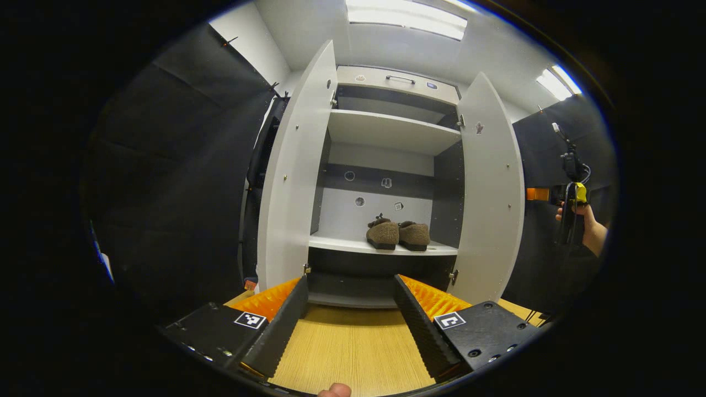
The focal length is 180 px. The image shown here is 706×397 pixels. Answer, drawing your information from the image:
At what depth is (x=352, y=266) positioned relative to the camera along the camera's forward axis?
0.686 metres

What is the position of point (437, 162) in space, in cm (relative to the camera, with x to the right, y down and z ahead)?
(39.1, -20.1, 73.0)

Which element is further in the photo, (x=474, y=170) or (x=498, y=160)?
(x=474, y=170)

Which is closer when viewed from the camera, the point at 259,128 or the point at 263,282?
the point at 263,282

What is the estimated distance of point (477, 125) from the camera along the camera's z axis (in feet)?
1.298

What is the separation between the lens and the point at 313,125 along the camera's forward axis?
353 millimetres

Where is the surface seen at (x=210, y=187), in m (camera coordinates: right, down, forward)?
(-0.705, -0.073, 0.665)

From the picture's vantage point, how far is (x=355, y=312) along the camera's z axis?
1.668ft

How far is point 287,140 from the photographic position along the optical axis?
24.0 cm

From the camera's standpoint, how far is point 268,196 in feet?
0.712

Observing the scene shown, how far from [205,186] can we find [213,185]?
5.6 centimetres

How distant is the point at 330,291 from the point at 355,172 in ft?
1.784

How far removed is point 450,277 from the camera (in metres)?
0.432

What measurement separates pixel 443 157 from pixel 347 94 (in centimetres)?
49.7

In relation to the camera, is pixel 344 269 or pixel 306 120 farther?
pixel 344 269

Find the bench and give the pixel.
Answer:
[353, 347]

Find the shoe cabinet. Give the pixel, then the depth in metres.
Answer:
[386,132], 0.608 metres

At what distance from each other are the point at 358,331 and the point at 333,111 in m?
0.791

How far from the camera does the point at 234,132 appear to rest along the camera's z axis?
75.2 centimetres
